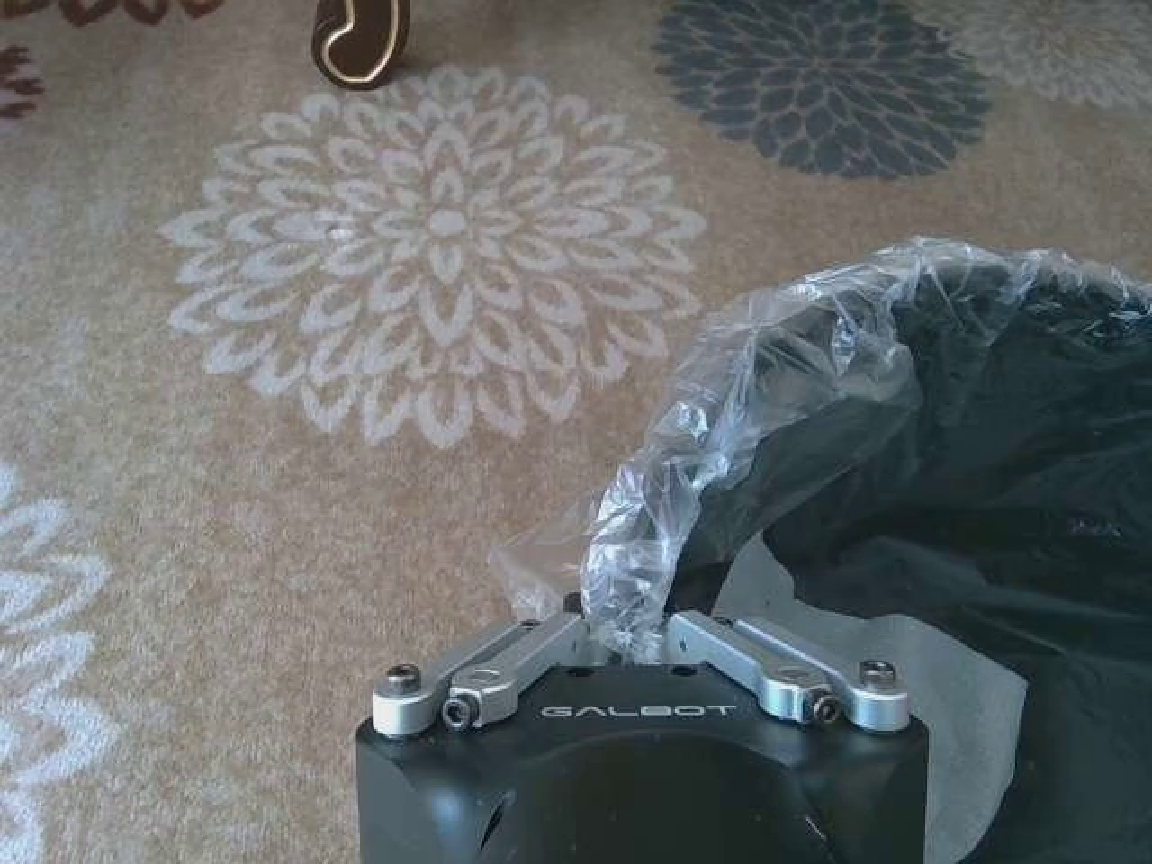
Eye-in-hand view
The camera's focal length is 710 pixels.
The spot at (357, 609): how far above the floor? 0.0 cm
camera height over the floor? 44.3 cm
